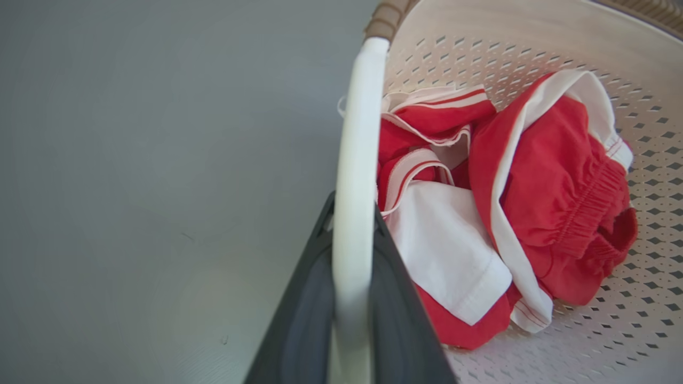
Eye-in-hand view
Could you tell me how far apart the surface at (482, 160) and the surface at (492, 216) really are? (in cm) No need to be exact. Leave out the unit.
Answer: 4
Give me the range from the camera to the surface at (538, 46). (in cm) No need to be exact. Leave out the unit.
Answer: 18
Report the point-to-point distance between the surface at (538, 46) and the surface at (476, 110). (in cm) No need to be exact. Leave out the unit.
Answer: 6
How far does the surface at (476, 110) lie from the point of view of this shot? (in cm) No need to be exact. Leave out the unit.
Answer: 20
The surface at (537, 314) farther than the surface at (600, 41) by? (in cm) No need to be exact. Leave out the unit.
Answer: 3
